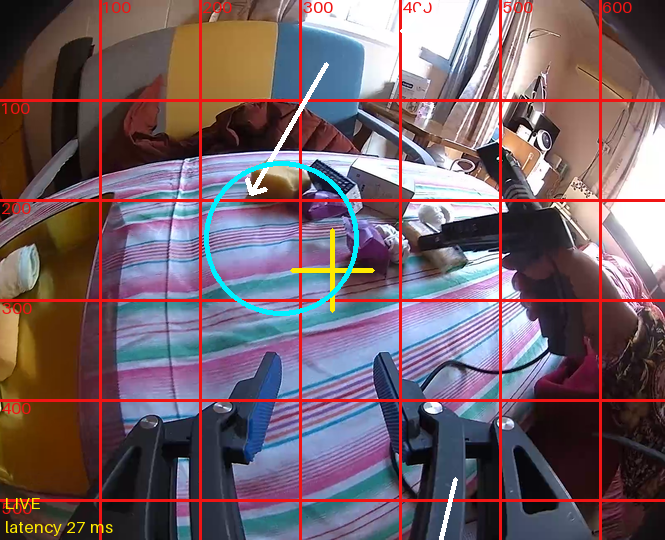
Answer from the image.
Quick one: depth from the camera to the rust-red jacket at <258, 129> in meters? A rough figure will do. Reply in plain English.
The camera sees the rust-red jacket at <258, 129> at a depth of 0.50 meters.
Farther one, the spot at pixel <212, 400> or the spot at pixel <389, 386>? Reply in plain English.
From the camera's viewpoint, the farther of the spot at pixel <212, 400> and the spot at pixel <389, 386> is the spot at pixel <212, 400>.
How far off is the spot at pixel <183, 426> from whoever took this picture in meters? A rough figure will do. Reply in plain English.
The camera is separated from the spot at pixel <183, 426> by 0.07 meters.
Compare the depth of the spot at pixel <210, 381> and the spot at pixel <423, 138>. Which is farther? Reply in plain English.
Of the spot at pixel <210, 381> and the spot at pixel <423, 138>, the one with the larger depth is the spot at pixel <423, 138>.
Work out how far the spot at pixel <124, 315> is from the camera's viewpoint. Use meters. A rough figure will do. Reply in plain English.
The depth of the spot at pixel <124, 315> is 0.16 meters.
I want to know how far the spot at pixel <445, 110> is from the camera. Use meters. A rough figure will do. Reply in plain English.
The estimated depth of the spot at pixel <445, 110> from the camera is 1.23 meters.
